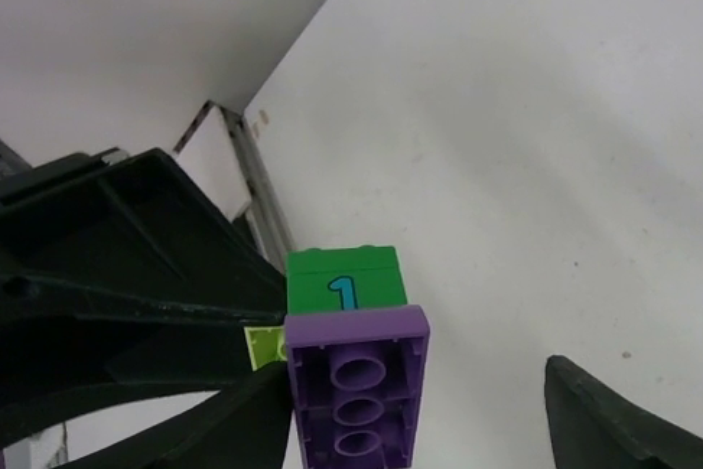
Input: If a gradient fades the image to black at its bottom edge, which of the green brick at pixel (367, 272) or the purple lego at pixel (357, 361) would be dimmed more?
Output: the purple lego
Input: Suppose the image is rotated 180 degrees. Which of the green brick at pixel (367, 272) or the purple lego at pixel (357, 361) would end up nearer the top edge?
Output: the purple lego
